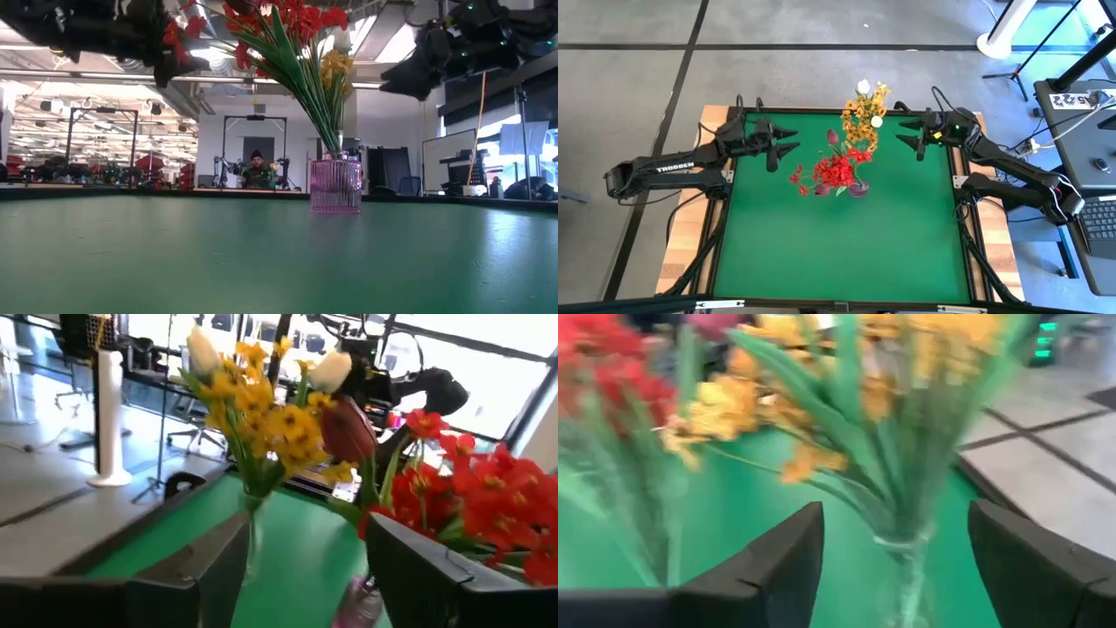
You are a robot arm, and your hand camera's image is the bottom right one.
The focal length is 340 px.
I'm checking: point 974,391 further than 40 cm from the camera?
no
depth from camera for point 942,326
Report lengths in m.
0.159
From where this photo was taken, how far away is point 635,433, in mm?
224
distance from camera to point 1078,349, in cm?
344.4
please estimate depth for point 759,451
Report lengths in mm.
669
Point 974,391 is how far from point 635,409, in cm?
20.3
